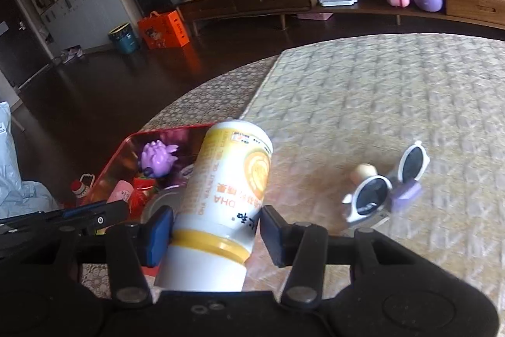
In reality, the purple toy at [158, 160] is 5 cm wide.
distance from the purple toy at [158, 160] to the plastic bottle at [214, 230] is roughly 27 cm
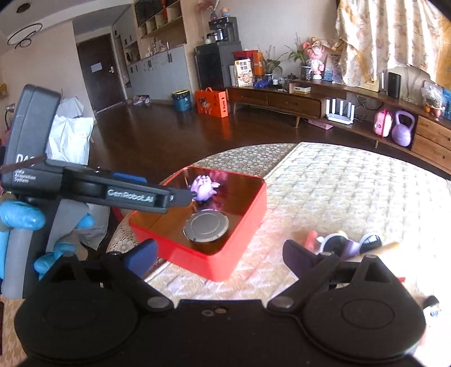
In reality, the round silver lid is 7 cm wide.
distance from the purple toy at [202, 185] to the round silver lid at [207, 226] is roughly 9 cm
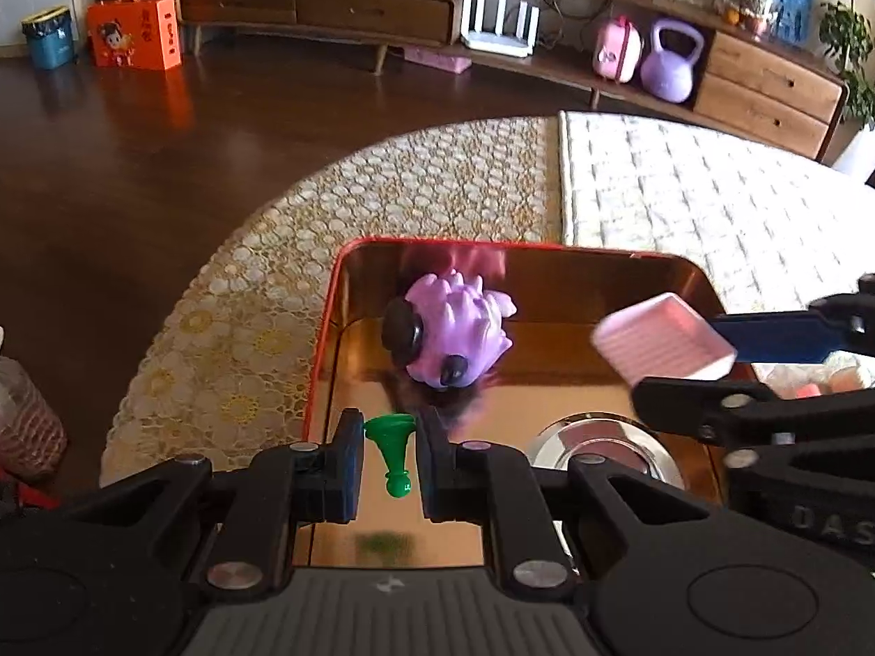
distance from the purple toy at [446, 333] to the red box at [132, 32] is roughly 219 cm
